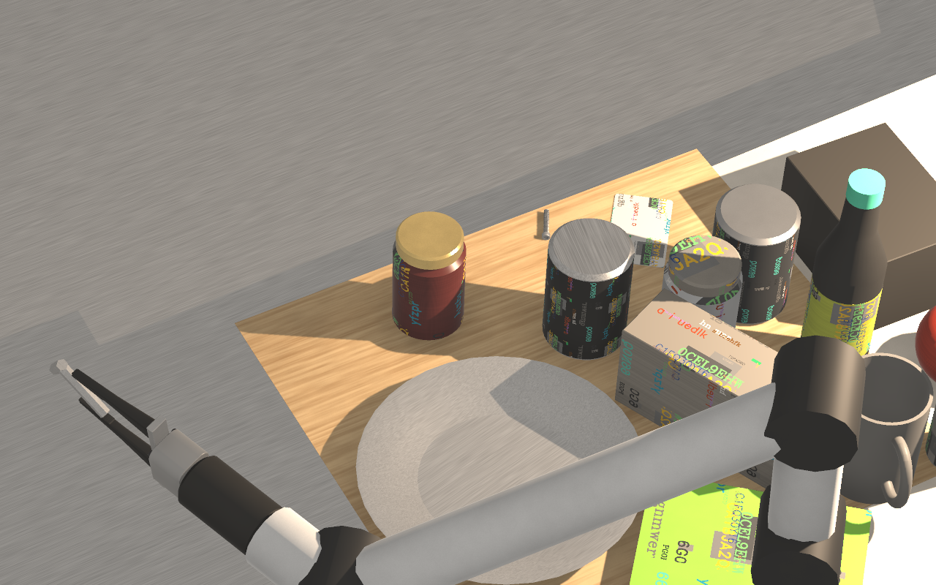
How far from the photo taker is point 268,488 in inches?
122.81

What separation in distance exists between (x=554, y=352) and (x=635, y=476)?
503mm

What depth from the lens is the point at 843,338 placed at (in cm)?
221.6

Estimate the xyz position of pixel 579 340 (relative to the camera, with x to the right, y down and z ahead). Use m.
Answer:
(0.097, 0.041, 2.263)

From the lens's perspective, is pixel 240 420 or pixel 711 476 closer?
pixel 711 476

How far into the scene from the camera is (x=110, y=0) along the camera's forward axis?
3698mm

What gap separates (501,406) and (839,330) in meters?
0.294

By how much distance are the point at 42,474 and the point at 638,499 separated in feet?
4.811

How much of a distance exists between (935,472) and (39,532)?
124.6 centimetres

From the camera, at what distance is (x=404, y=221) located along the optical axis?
7.363 ft

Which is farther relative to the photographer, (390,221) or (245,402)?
(390,221)

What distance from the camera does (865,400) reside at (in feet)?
7.228

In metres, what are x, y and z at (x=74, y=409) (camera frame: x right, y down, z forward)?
(-0.481, 0.144, 3.193)

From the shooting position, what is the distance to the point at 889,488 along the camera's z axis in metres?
2.163

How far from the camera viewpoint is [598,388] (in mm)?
2236

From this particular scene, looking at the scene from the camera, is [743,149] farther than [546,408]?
Yes

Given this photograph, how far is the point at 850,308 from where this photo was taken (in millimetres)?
2187
